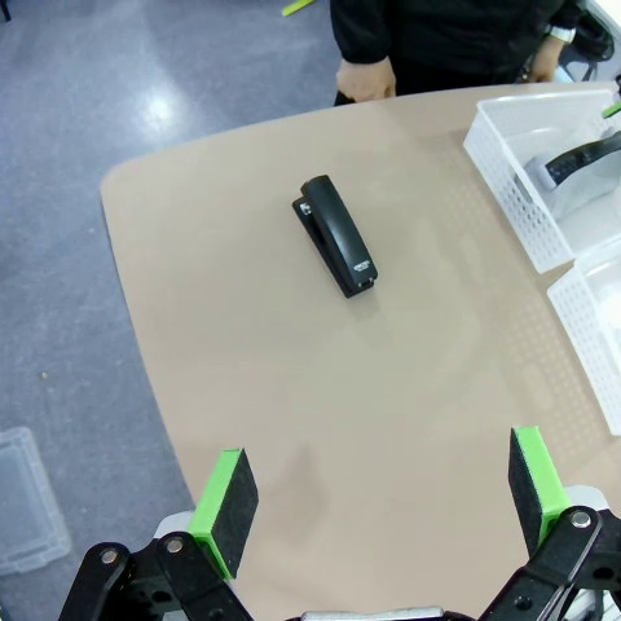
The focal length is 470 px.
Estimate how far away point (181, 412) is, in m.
0.407
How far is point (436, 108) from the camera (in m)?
0.572
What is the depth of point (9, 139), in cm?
144.1
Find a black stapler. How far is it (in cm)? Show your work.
Position in the image: (320, 207)
Edges: (305, 182), (366, 289)
Apparent size = √((366 − 305)² + (289 − 182)²) = 123 px
Real size ≈ 11.9 cm
Distance = focal length × real size ÷ apparent size = 470 × 11.9 ÷ 123 = 45.5 cm
